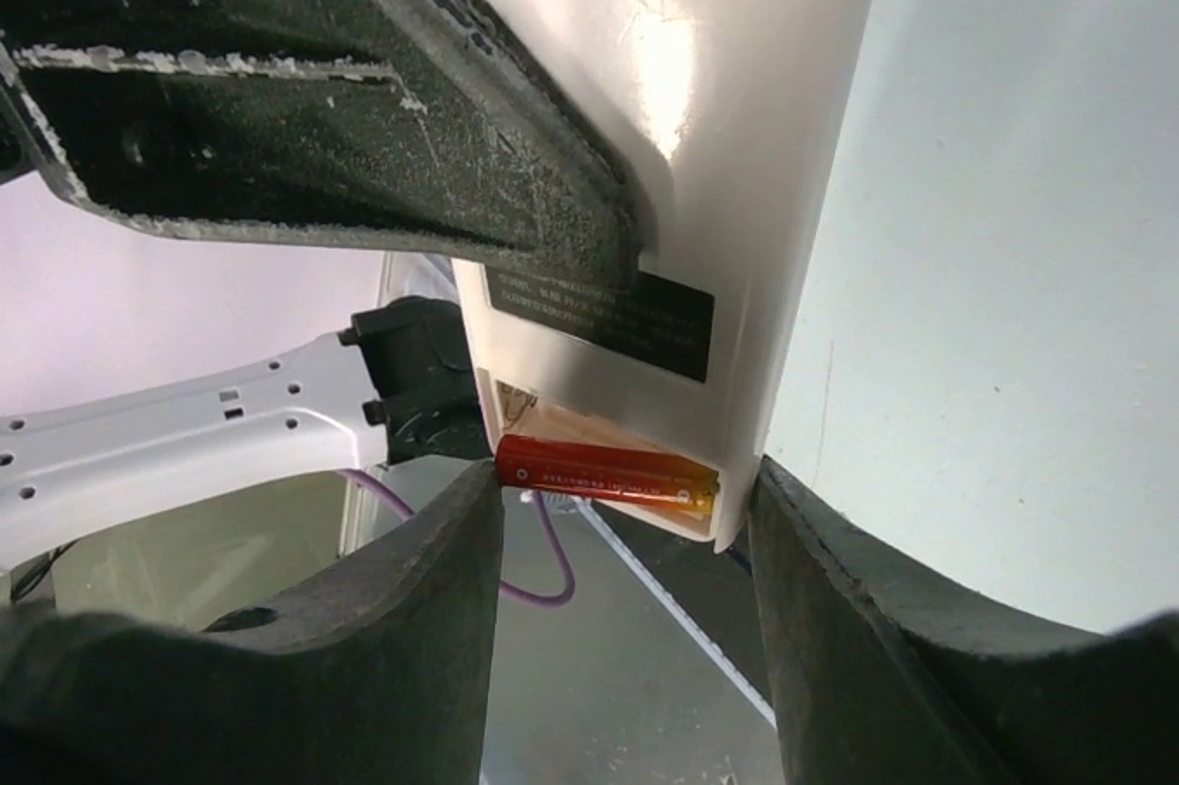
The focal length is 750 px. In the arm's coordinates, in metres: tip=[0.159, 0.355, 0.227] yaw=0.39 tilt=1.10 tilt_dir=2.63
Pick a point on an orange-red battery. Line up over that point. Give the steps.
Orange-red battery: at (655, 480)
Spot straight below the gripper: (630, 474)
Gap right in the image: about 0.016 m
Gap up in the image: about 0.003 m
Image right, in the arm's axes = (cos(yaw), sin(yaw)) = (cos(0.39), sin(0.39)) = (0.925, 0.380)
Image up, in the arm's axes = (-sin(yaw), cos(yaw)) = (-0.380, 0.925)
Move = gap right * image right + gap up * image up = 0.016 * (0.925, 0.380) + 0.003 * (-0.380, 0.925) = (0.014, 0.009) m
Goal = tip + move = (0.159, 0.355) + (0.014, 0.009) = (0.173, 0.364) m
Length of the move = sqrt(0.014^2 + 0.009^2) = 0.017 m
Lined up already (within 0.02 m)? 0.017 < 0.02, so yes
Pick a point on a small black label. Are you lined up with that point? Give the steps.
Small black label: at (650, 323)
Spot straight below the gripper: (630, 474)
Gap right in the image: about 0.037 m
Gap up in the image: about 0.031 m
Image right, in the arm's axes = (cos(yaw), sin(yaw)) = (cos(0.39), sin(0.39)) = (0.925, 0.380)
Image up, in the arm's axes = (-sin(yaw), cos(yaw)) = (-0.380, 0.925)
Move = gap right * image right + gap up * image up = 0.037 * (0.925, 0.380) + 0.031 * (-0.380, 0.925) = (0.022, 0.043) m
Goal = tip + move = (0.159, 0.355) + (0.022, 0.043) = (0.181, 0.398) m
Length of the move = sqrt(0.022^2 + 0.043^2) = 0.048 m
Lined up (within 0.02 m)? 0.048 >= 0.02, so no
